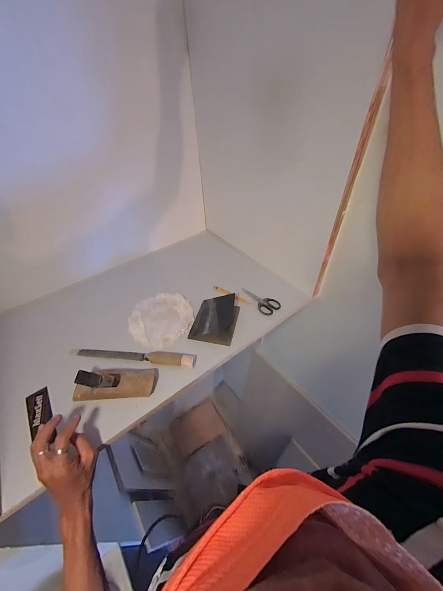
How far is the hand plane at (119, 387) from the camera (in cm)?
50.8
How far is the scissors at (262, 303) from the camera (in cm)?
69.0
